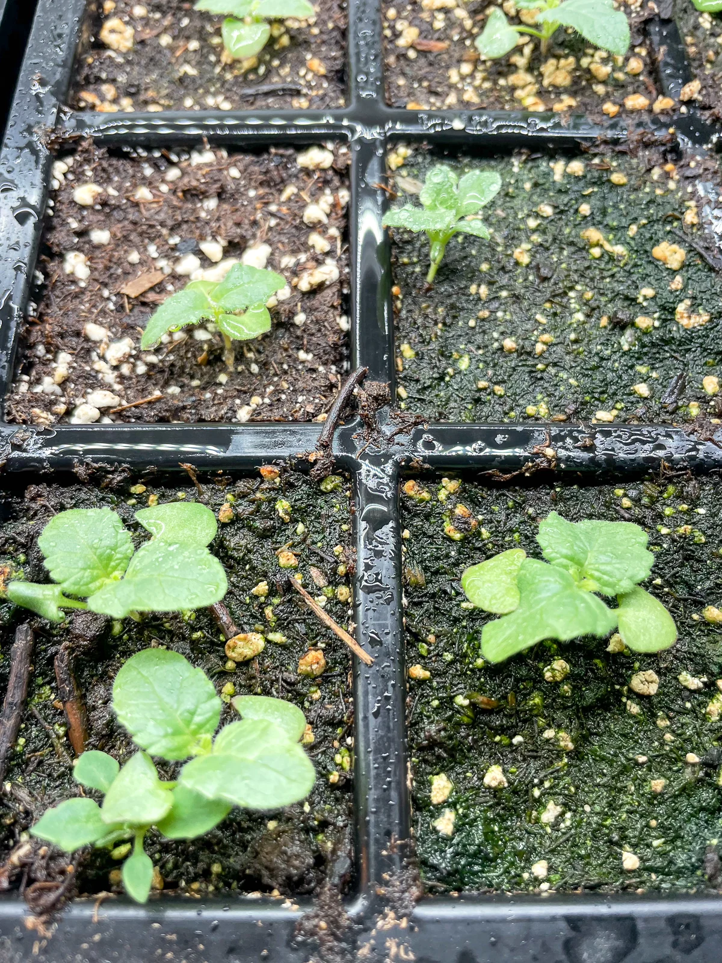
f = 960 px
How wide does the hand have to open to take the small twig on soil located at column 71, row 700? -> 0.3 cm.
I want to know how far the seedling located at column 200, row 784 is from the camera. -> 9.9 cm.
Give an estimate of the overall length of the green leaf located at column 163, row 582. -> 1.5 cm.
depth of the small twig on soil located at column 71, row 700 -> 11.9 cm.
